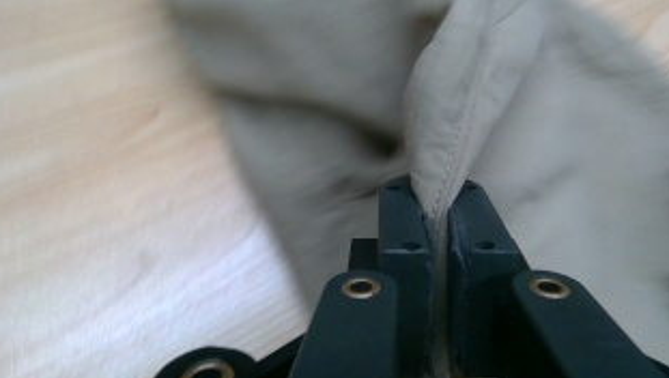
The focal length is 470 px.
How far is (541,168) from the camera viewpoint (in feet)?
0.649

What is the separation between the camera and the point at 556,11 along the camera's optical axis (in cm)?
24.0

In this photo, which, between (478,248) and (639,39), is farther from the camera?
(639,39)

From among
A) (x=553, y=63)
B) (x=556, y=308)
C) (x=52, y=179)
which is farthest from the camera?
(x=553, y=63)

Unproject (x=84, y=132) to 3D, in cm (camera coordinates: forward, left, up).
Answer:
(20.4, 10.3, 2.4)

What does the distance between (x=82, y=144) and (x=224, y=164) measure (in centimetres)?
5.8

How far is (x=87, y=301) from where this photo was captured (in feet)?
0.563

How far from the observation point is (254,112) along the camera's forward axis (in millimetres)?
199

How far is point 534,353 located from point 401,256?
0.027 metres

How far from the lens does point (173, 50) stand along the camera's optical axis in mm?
226

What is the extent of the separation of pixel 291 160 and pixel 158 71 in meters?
0.081

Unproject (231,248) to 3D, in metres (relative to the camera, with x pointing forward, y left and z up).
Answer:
(0.181, 0.038, -0.022)

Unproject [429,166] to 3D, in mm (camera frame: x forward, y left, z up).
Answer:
(111, -23, 5)

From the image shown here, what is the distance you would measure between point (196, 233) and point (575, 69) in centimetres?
19.5

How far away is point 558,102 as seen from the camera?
0.216 metres

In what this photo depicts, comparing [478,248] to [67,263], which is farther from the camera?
[67,263]

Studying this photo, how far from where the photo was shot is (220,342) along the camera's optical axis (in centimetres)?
16.5

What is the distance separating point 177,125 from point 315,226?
7.6 cm

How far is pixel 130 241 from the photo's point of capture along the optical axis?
0.182m

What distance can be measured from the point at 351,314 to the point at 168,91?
0.178m

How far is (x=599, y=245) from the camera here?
185mm

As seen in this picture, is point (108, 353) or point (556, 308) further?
point (108, 353)

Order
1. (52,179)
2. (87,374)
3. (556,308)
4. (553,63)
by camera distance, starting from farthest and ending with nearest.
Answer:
(553,63) → (52,179) → (87,374) → (556,308)
